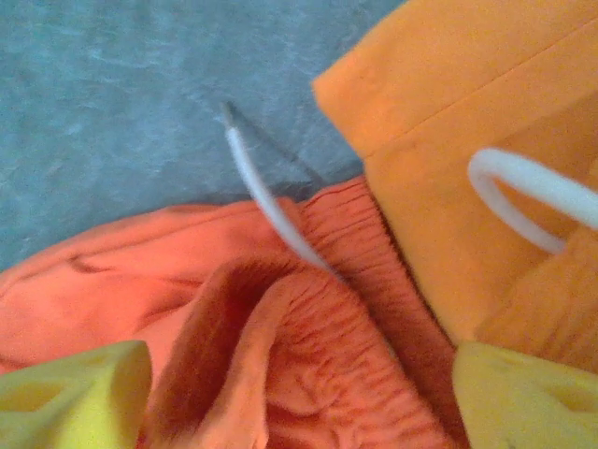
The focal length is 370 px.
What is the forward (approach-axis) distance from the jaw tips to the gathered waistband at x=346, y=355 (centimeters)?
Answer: 3.4 centimetres
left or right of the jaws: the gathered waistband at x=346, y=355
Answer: Right
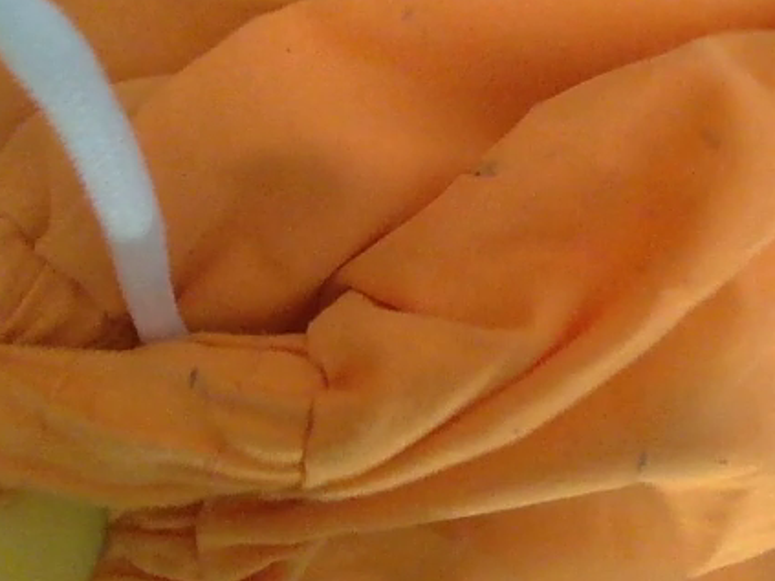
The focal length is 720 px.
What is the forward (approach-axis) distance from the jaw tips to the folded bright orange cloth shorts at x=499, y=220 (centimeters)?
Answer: 3.2 centimetres
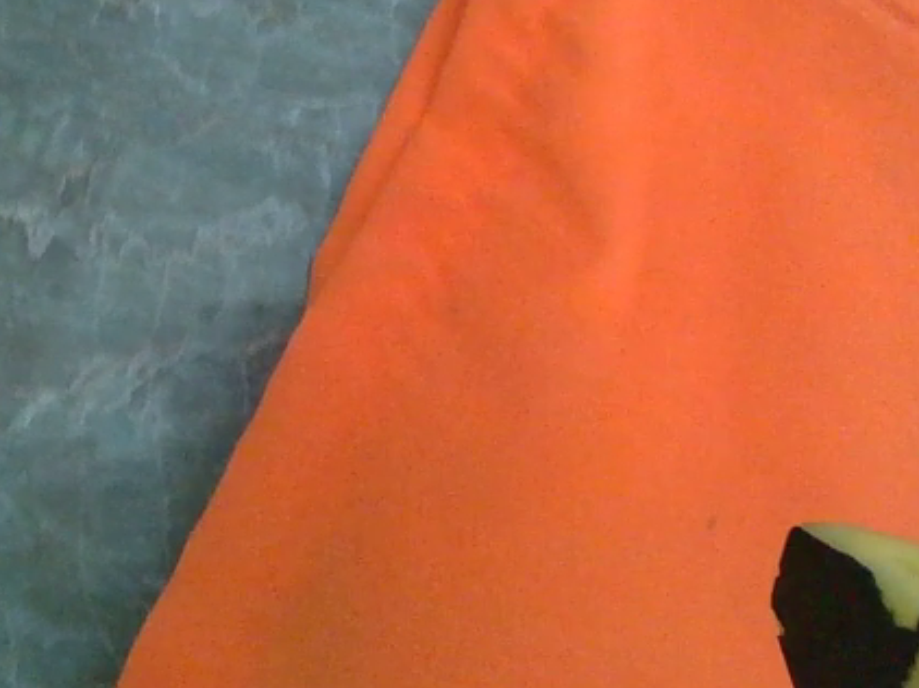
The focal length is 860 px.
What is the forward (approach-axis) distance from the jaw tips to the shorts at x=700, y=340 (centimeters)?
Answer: 7.9 centimetres
